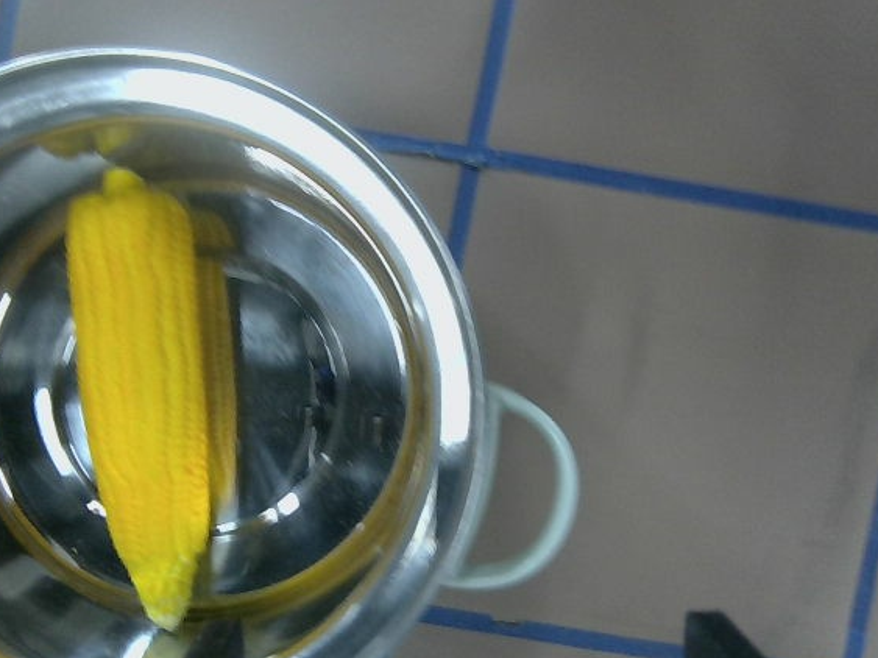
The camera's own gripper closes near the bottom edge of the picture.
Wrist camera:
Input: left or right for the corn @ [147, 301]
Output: left
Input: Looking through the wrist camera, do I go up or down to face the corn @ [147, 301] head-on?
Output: up
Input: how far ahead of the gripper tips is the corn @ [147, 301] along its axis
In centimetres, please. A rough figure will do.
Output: 13 cm
